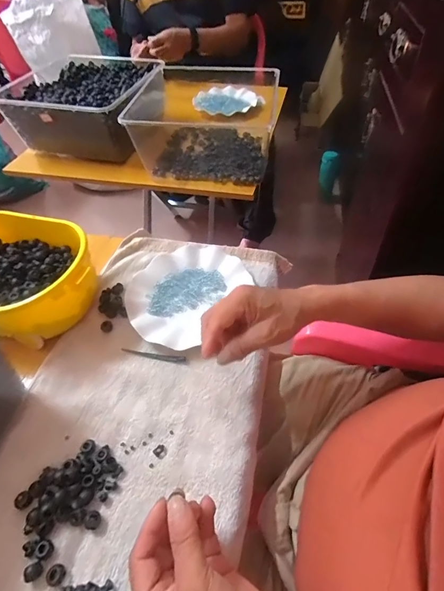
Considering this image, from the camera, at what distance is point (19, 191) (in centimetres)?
155.9

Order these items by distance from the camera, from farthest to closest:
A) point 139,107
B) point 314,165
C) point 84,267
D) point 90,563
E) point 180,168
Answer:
point 314,165 → point 139,107 → point 180,168 → point 84,267 → point 90,563

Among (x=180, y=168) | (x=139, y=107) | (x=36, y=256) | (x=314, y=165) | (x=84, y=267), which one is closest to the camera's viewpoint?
(x=84, y=267)

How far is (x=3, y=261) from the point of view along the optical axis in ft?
1.783

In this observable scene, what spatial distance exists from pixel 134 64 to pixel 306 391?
89.3 cm

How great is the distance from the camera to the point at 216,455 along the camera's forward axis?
0.411 meters

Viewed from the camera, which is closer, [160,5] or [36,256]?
[36,256]

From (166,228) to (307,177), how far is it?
2.318ft

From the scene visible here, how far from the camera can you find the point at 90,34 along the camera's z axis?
1.174m

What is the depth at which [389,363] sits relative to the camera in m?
0.497

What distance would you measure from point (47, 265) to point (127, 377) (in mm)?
207

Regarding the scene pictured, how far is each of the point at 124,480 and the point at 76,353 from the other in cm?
18.0

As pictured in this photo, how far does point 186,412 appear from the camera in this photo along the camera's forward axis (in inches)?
17.37

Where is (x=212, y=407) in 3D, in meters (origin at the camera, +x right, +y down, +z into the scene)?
(-0.009, 0.134, 0.440)

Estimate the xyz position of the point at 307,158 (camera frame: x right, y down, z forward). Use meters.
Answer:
(0.395, -0.631, 1.510)

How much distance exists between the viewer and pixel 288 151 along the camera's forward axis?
4.966 ft

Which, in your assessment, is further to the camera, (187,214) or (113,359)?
(187,214)

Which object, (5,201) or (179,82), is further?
(5,201)

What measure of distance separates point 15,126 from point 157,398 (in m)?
0.732

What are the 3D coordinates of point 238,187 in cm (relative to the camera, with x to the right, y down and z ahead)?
(3.8, -24.0, 74.9)

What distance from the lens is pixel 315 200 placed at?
1608 mm

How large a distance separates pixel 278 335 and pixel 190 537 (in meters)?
0.185

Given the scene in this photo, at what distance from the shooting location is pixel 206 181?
2.445ft
